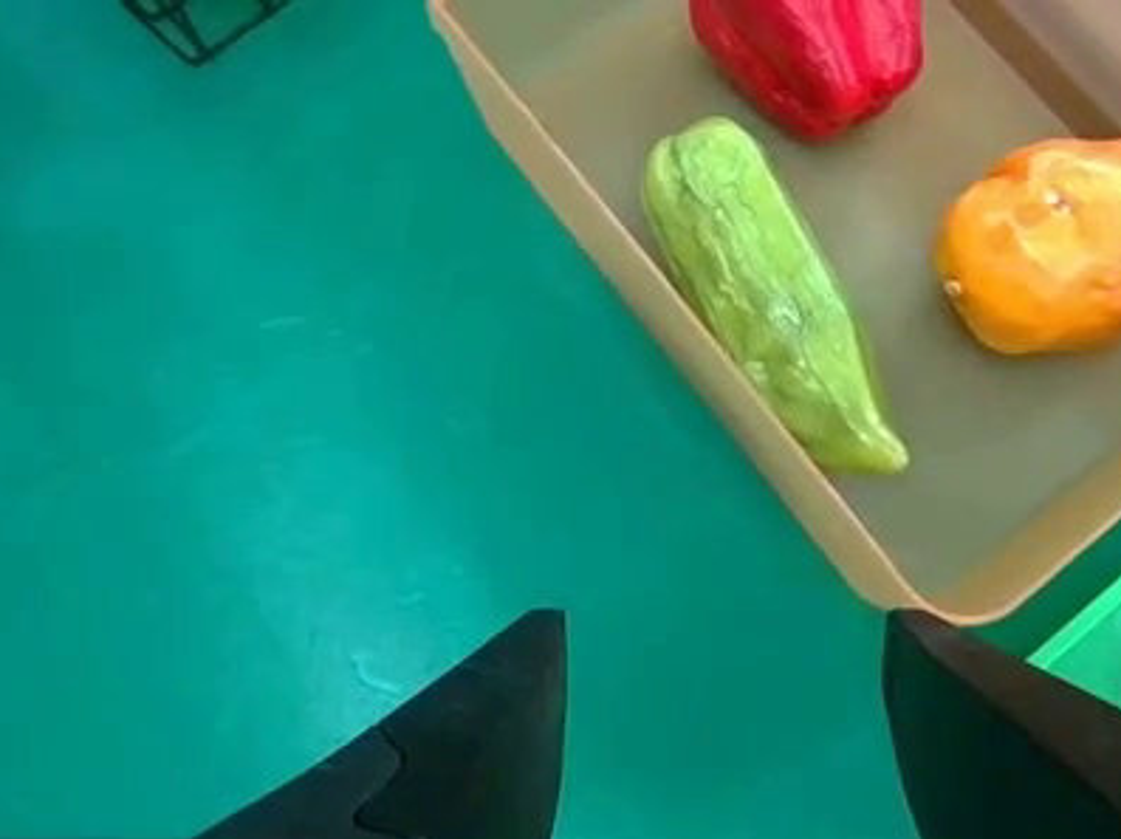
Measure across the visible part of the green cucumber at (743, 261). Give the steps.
Physical span ≈ 11.7 cm
Edge pixels: (675, 137), (861, 473)
Span in pixels = √((861 - 675)² + (473 - 137)²) = 384 px
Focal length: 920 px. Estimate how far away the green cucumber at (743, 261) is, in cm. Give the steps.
Depth = focal length · physical span / span in pixels = 920 · 11.7 / 384 = 28.0 cm
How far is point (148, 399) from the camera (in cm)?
30.4
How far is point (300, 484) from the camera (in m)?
0.299
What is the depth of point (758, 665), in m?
0.289
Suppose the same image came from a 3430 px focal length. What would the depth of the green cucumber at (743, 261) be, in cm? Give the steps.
Depth = focal length · physical span / span in pixels = 3430 · 11.7 / 384 = 104.5 cm
